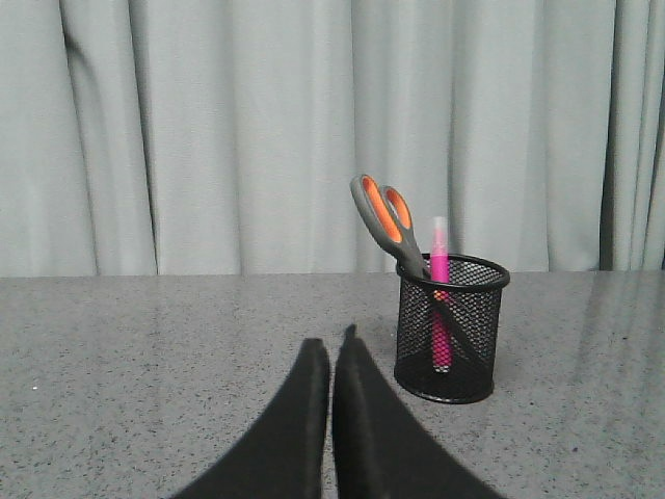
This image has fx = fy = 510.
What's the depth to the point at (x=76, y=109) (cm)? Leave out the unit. 61
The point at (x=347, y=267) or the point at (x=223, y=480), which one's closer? point at (x=223, y=480)
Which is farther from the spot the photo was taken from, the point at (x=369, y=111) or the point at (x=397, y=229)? point at (x=369, y=111)
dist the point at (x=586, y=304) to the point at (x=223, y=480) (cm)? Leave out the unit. 65
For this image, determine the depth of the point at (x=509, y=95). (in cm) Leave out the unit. 67
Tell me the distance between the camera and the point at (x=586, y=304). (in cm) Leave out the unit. 63
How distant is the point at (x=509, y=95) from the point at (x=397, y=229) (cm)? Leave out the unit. 35
